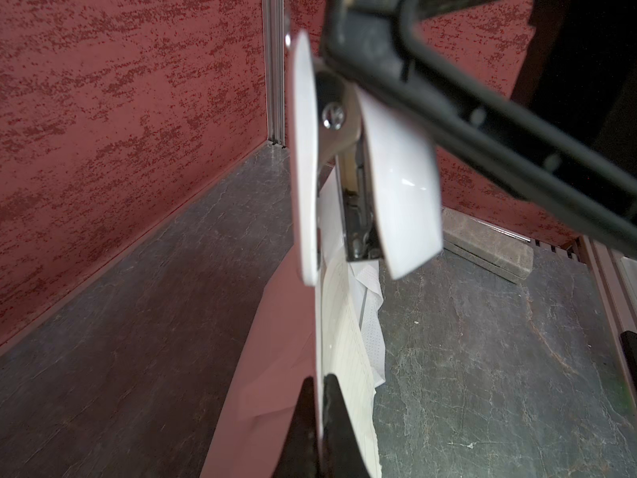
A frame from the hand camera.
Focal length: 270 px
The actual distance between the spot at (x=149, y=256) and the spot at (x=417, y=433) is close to 17 inches.
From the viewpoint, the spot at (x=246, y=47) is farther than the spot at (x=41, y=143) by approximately 9 inches.
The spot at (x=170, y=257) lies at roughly 17 inches from the camera.
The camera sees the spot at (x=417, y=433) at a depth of 12 inches.
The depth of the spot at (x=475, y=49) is 18 inches.
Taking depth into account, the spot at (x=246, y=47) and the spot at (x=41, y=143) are 15 inches apart.
